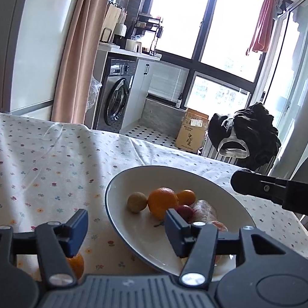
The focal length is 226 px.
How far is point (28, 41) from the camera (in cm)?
79.1
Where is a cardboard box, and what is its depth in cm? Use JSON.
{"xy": [191, 133], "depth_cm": 241.9}
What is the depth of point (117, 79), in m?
1.763
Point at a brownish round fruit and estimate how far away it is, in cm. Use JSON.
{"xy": [137, 203], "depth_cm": 27.7}
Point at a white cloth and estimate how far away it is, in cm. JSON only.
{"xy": [23, 164], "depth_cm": 32.6}
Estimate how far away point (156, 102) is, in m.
2.771
